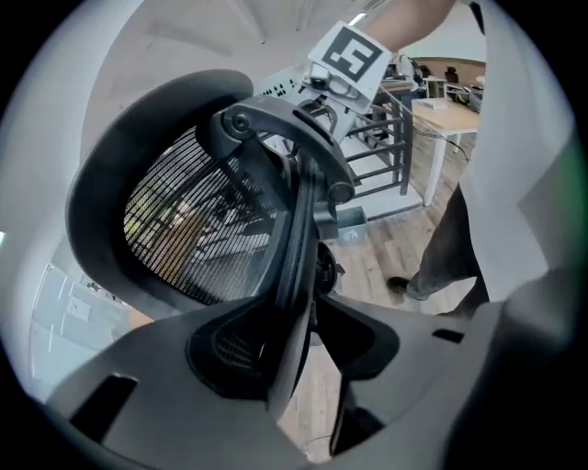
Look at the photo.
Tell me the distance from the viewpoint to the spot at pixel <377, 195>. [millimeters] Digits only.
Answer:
1198
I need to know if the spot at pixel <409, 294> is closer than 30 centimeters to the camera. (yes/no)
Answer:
no
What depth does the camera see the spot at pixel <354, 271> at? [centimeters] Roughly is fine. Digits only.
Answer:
100
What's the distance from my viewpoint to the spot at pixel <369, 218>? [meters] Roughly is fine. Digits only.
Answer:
1.16
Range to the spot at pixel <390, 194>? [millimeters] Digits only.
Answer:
1150
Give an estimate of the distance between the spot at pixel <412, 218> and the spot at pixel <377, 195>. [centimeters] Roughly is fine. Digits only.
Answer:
39
